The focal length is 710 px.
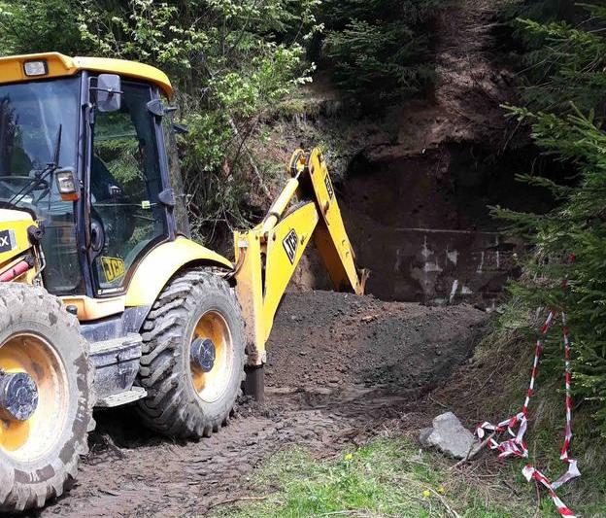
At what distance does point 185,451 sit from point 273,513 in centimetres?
155

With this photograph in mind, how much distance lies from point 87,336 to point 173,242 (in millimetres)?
1222

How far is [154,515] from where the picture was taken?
4.00 m

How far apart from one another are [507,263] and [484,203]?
1297 millimetres

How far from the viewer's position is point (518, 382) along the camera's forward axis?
5219 millimetres

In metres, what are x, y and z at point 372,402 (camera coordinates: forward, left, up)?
(6.53, -0.64, -1.32)

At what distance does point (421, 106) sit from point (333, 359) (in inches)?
230

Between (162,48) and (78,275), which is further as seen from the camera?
(162,48)

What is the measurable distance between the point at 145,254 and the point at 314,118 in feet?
25.5

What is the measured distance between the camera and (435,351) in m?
7.77

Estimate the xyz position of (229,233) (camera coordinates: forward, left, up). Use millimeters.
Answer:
(11906, 1230, 424)

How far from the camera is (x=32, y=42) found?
10.3 metres

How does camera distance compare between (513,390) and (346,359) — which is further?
(346,359)

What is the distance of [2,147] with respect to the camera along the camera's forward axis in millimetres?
4848

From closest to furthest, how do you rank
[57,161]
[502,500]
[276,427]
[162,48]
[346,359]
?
[502,500] → [57,161] → [276,427] → [346,359] → [162,48]

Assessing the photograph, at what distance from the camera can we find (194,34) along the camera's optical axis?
9.97 meters

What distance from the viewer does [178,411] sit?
512 cm

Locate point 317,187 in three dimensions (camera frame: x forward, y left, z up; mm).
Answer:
(8086, -160, 819)

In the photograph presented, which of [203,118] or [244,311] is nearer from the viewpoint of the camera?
[244,311]

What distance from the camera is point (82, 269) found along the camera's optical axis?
4793 mm

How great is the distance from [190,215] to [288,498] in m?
8.00

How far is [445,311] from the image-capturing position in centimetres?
859

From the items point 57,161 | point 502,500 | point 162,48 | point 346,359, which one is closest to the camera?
point 502,500
